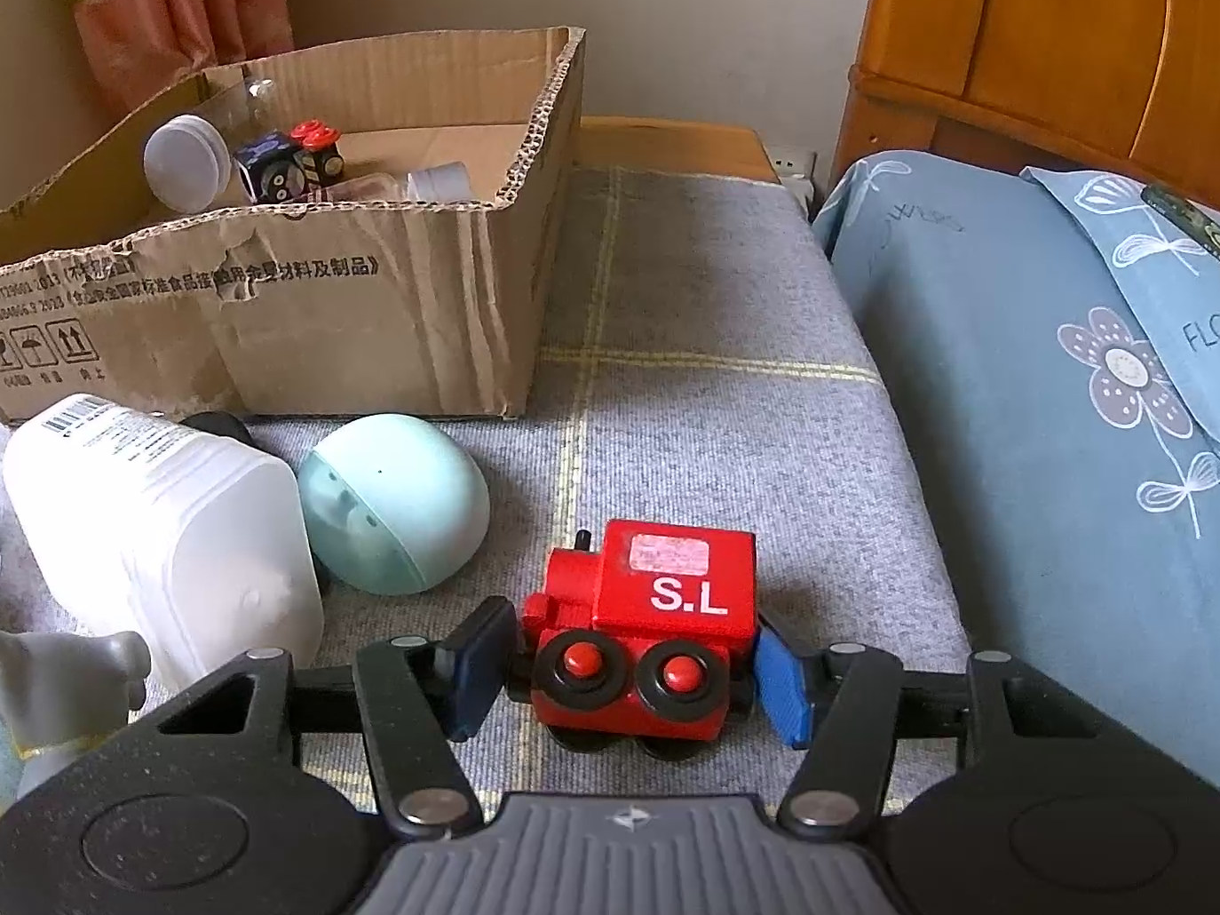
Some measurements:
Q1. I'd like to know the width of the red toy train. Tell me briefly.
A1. About 46 mm.

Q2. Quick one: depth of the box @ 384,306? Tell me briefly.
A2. Close to 169 mm.

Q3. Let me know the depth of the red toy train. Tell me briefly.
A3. Its depth is about 127 mm.

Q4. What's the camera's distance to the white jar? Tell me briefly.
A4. 102 mm from the camera.

